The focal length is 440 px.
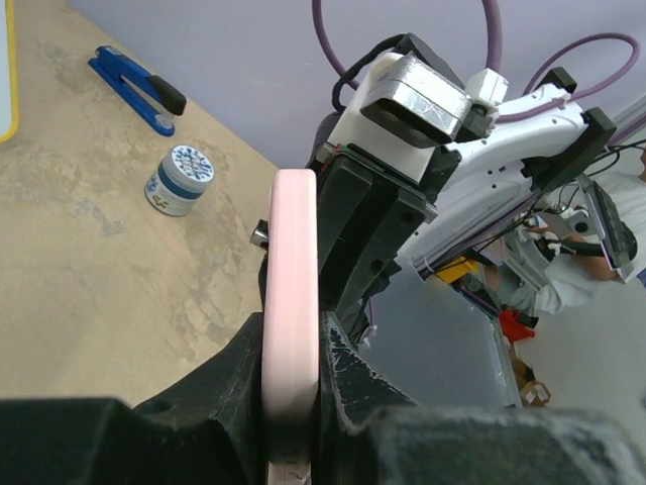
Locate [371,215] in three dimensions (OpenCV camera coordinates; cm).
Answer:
(2.8, -1.5, 24.9)

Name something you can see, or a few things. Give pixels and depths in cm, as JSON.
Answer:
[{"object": "small white jar", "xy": [181, 180], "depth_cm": 52.0}]

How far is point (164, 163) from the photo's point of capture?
1.725 feet

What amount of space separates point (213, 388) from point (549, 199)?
95.8cm

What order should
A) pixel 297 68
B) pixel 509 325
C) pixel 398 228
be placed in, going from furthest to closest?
pixel 509 325
pixel 297 68
pixel 398 228

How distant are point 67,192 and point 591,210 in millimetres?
776

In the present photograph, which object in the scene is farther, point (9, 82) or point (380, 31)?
point (380, 31)

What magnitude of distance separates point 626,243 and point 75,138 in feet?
3.153

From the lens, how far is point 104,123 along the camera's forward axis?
575 mm

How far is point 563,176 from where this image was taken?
499 millimetres

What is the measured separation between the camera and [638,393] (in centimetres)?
243.0

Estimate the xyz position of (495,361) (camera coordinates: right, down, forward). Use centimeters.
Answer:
(37.7, 26.0, 94.7)

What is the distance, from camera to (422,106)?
0.665 feet

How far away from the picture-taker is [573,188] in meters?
0.864

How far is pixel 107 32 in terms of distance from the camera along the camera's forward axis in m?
0.726

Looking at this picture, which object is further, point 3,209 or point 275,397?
point 3,209

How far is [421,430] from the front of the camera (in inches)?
1.27

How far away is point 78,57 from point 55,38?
0.036 meters
